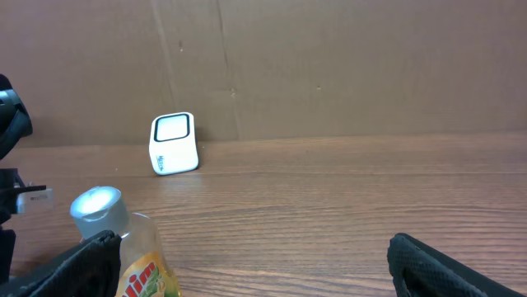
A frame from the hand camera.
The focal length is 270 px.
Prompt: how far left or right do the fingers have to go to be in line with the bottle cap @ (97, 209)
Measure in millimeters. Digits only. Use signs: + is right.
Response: -112

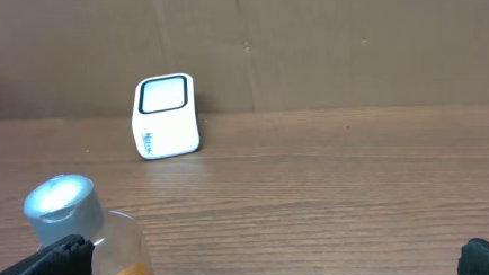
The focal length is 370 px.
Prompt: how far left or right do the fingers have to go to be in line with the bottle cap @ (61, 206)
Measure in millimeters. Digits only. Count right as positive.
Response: -112

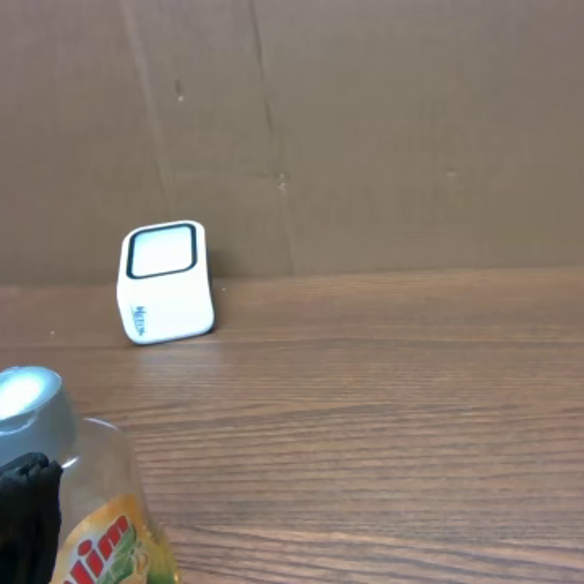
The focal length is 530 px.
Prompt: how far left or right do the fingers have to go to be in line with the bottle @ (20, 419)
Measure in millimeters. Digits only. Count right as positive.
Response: -105

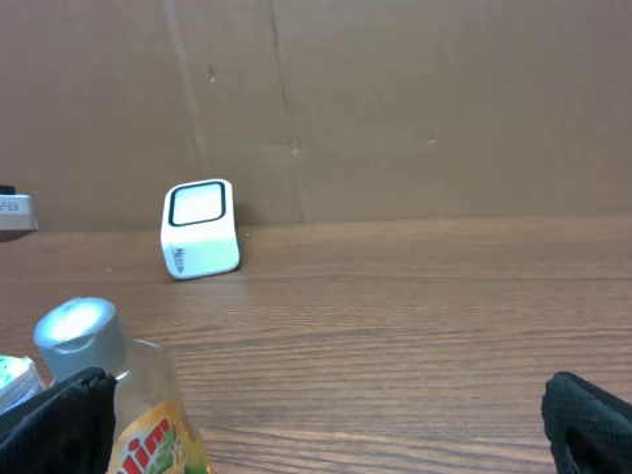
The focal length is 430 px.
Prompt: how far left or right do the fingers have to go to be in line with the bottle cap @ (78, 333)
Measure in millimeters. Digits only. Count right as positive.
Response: -112

